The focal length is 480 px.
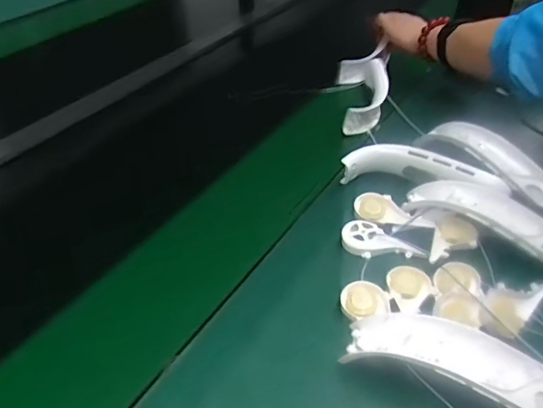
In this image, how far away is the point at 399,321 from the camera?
0.421 meters

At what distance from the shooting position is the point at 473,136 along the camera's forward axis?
2.140 feet

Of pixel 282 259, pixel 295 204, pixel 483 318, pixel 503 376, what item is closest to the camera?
pixel 503 376

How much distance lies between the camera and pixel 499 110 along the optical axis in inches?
31.56

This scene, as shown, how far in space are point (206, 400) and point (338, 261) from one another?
0.208 meters

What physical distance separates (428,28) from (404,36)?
0.052 metres

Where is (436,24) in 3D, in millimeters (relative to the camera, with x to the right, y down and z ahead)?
(257, -280, 750)

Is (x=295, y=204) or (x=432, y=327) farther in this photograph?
(x=295, y=204)

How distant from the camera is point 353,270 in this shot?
20.44 inches

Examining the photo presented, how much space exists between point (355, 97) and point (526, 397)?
604 mm

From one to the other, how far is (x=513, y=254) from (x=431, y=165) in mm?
139

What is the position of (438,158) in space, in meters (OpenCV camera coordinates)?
(0.204, -0.055, 0.588)

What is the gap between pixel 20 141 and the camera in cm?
72.4

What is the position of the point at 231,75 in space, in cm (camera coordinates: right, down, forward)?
(-14.8, -47.9, 180.3)

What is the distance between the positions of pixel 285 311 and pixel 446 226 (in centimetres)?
23.0

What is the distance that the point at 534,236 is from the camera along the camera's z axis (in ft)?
1.795

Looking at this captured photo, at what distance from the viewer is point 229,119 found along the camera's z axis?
1869mm

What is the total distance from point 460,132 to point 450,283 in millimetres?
255

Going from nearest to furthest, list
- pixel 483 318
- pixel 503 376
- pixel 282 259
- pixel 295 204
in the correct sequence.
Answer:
pixel 503 376, pixel 483 318, pixel 282 259, pixel 295 204

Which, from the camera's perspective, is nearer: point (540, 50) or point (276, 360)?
point (276, 360)

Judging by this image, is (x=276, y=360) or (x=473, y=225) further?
(x=473, y=225)

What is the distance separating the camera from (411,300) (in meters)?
0.482

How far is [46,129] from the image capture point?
2.447ft
